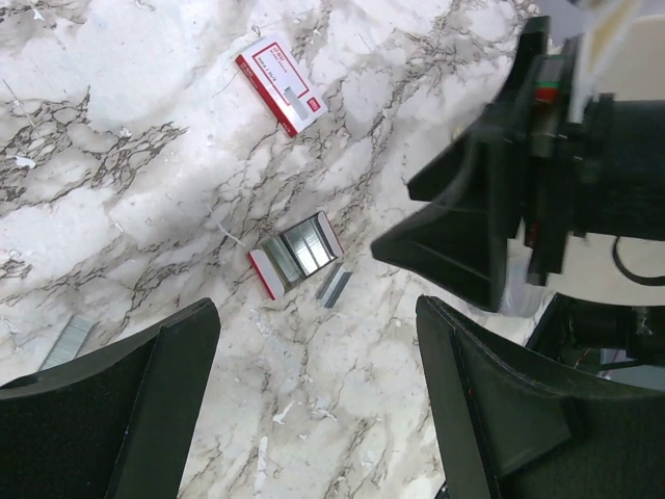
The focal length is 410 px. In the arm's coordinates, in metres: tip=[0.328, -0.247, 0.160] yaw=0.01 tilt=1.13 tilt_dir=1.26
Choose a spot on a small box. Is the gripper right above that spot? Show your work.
Small box: at (266, 62)
Spot straight below the gripper: (201, 312)
Error right in the image ≈ 0.034 m
Error up in the image ≈ 0.182 m
Image right, in the arm's axes = (cos(yaw), sin(yaw)) = (cos(0.01), sin(0.01)) = (1.000, 0.010)
Image up, in the arm's axes = (-sin(yaw), cos(yaw)) = (-0.010, 1.000)
Move = error right × image right + error up × image up = 0.034 × (1.000, 0.010) + 0.182 × (-0.010, 1.000) = (0.032, 0.182) m
Goal = tip + move = (0.328, -0.247) + (0.032, 0.182) = (0.360, -0.065) m
Distance to move = √(0.032² + 0.182²) = 0.185 m
Lined up (within 0.02 m)? 0.185 ≥ 0.02, so no
